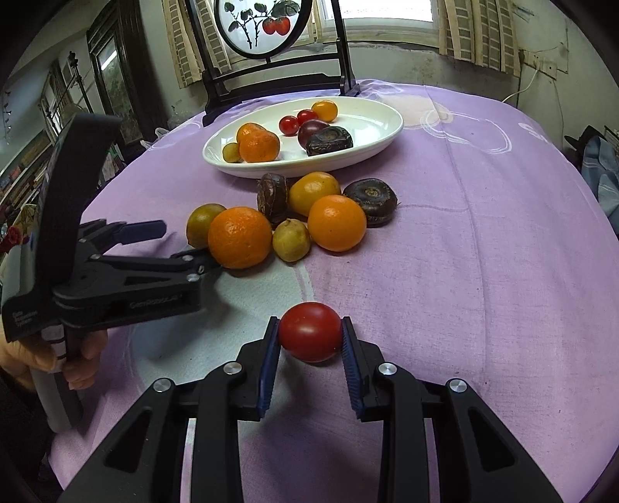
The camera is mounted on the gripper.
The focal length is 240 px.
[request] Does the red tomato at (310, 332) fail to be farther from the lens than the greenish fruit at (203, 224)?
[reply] yes
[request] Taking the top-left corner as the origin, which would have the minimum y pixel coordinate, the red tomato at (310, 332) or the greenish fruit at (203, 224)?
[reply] the greenish fruit
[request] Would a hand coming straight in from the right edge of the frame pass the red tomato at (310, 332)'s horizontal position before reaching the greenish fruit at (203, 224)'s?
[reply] yes
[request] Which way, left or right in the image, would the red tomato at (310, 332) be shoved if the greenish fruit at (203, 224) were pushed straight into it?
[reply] right
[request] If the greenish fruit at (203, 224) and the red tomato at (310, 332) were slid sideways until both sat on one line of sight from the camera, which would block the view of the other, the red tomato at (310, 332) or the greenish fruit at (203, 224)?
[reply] the red tomato
